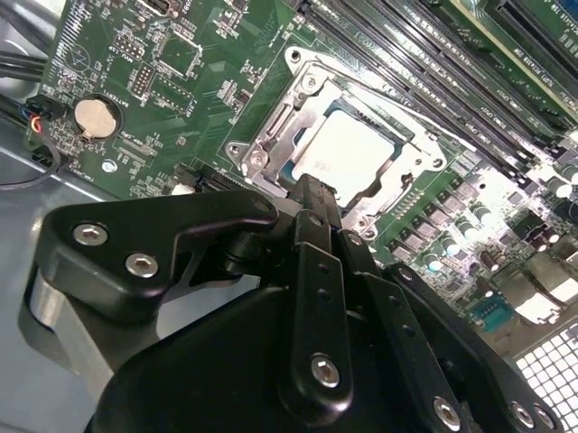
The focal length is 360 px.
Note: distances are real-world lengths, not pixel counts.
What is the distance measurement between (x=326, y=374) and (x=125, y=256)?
0.145ft

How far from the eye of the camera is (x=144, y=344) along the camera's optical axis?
6.8 centimetres

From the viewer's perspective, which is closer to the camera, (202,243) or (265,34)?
(202,243)

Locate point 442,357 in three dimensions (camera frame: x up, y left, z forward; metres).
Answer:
(-0.040, -0.043, 0.099)

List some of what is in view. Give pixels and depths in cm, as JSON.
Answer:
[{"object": "socketed cpu", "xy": [348, 152], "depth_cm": 18.3}]

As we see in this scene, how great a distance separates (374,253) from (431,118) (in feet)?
0.292

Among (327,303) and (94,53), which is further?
(94,53)

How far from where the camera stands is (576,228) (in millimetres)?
212

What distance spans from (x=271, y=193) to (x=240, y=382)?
0.149m

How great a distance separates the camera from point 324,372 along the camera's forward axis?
63 mm

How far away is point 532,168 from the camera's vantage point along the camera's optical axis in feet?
0.594

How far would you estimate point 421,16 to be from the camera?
157 millimetres

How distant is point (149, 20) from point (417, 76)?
12.7cm

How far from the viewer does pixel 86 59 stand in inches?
6.65

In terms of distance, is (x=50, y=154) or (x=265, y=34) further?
(x=50, y=154)

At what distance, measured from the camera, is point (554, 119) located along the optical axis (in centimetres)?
16.9

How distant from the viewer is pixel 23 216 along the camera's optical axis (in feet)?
0.544

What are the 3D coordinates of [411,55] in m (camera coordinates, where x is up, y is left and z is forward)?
(0.074, -0.058, 0.165)
